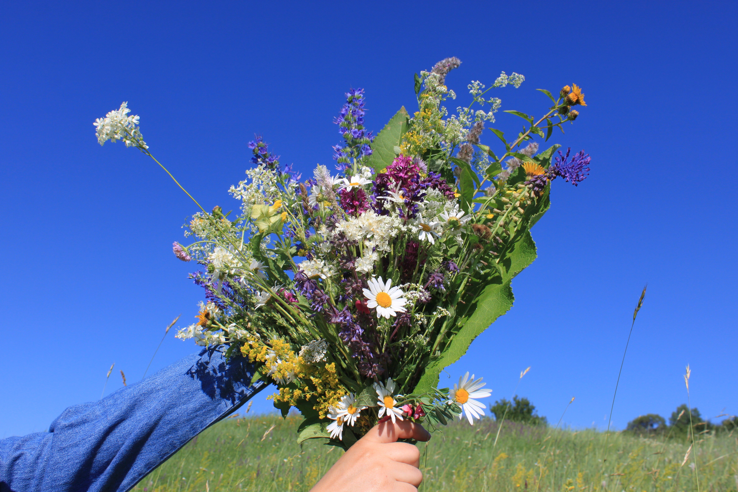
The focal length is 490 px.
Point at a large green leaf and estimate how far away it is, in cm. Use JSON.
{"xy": [481, 310], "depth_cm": 45.1}
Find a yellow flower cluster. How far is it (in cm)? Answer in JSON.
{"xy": [302, 372], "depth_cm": 45.3}
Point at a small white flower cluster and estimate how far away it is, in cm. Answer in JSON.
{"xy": [371, 229], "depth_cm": 43.2}
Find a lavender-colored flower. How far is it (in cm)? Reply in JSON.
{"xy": [352, 132], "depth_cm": 55.4}
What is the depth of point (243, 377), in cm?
54.4
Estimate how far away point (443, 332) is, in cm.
45.7
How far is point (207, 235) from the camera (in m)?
0.519
